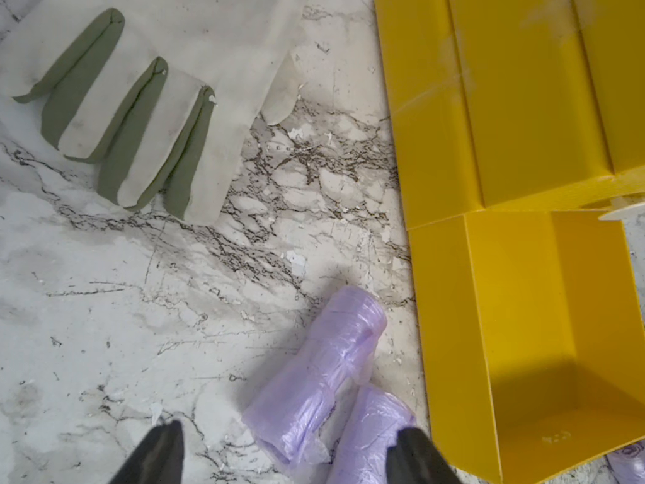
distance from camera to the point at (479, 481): 0.346 m
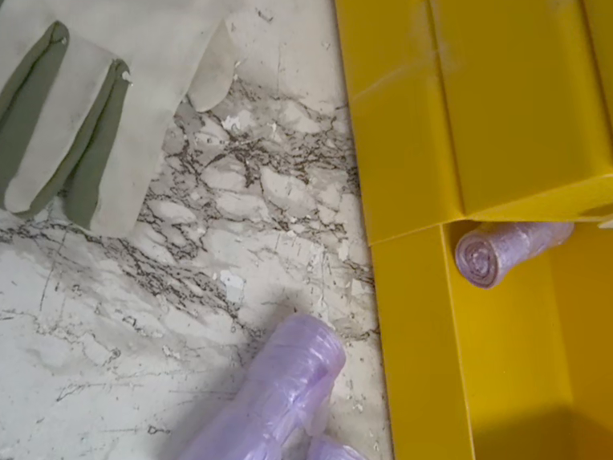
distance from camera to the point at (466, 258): 0.378 m
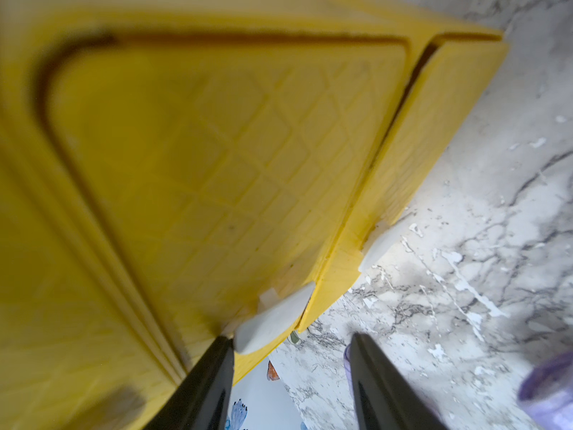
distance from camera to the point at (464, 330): 0.162 m
